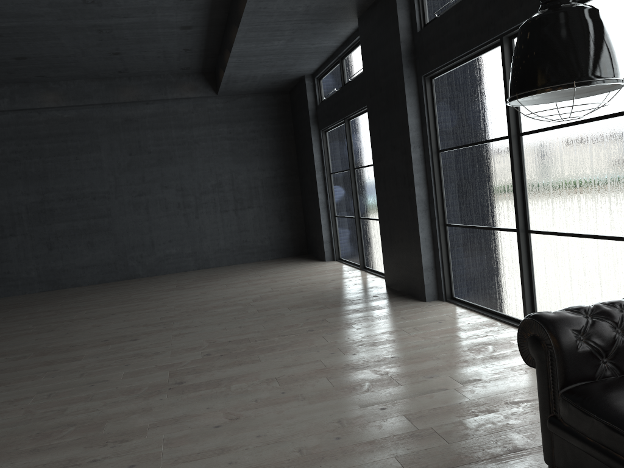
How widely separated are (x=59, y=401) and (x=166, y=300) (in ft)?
14.0

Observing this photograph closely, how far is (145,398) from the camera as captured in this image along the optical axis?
434cm

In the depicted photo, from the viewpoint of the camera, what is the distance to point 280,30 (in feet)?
25.4

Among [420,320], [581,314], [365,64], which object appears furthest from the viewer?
[365,64]

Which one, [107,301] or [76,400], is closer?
[76,400]

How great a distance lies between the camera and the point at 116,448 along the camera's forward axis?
347cm

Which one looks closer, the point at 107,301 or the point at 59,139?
the point at 107,301

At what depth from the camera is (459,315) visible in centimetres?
575

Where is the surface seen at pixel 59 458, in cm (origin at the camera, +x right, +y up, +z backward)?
(-160, -146, -343)

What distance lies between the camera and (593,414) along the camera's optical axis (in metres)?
2.28

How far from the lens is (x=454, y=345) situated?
15.7 feet

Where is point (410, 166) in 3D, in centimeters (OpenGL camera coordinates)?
(118, 75, -650)

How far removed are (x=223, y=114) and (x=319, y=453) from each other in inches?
396

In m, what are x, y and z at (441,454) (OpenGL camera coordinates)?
(0.71, -1.23, -2.95)

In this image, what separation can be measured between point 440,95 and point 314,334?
302 cm

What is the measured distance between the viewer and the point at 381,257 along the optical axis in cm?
868

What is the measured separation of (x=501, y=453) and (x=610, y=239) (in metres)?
1.91

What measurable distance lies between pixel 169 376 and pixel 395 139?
12.9ft

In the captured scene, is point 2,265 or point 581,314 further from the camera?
point 2,265

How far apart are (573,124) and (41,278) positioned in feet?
35.4

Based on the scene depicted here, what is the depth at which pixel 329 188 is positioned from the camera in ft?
36.0

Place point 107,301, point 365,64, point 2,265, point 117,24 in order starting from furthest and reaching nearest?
1. point 2,265
2. point 107,301
3. point 117,24
4. point 365,64

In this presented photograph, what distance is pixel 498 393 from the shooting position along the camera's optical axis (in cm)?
365
